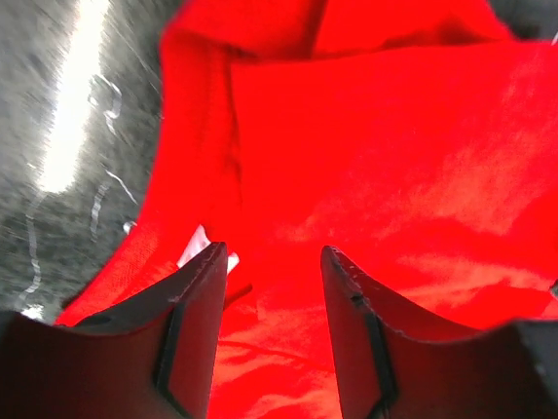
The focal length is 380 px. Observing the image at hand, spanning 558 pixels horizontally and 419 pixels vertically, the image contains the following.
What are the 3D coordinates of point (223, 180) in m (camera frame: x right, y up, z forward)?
(-0.023, 0.012, 0.157)

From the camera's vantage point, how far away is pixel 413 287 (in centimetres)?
19.5

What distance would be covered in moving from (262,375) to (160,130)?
153 mm

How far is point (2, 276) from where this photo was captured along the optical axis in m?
0.16

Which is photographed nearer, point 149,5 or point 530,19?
point 149,5

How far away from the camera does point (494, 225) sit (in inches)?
7.51

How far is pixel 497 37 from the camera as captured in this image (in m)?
0.13

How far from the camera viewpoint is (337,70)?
0.13 m

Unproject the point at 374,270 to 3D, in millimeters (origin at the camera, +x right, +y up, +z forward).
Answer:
(47, -30, 189)

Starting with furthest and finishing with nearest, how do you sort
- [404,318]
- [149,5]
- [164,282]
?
[149,5], [164,282], [404,318]

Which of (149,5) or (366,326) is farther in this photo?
(149,5)

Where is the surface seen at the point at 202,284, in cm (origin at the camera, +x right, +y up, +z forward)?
(-2.1, -2.0, 10.5)

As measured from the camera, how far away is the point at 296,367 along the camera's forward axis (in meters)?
0.22

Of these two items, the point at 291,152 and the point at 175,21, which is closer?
the point at 175,21

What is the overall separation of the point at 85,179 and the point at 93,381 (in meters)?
0.11

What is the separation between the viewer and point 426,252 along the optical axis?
189 mm

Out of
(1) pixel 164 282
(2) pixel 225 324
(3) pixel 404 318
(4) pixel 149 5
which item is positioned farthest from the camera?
(2) pixel 225 324

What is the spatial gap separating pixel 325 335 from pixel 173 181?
0.13m

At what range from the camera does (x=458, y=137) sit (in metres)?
0.15

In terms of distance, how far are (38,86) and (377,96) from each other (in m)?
0.12

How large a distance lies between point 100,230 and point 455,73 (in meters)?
0.15

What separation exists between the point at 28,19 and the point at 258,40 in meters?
0.07

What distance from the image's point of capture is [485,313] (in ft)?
0.80
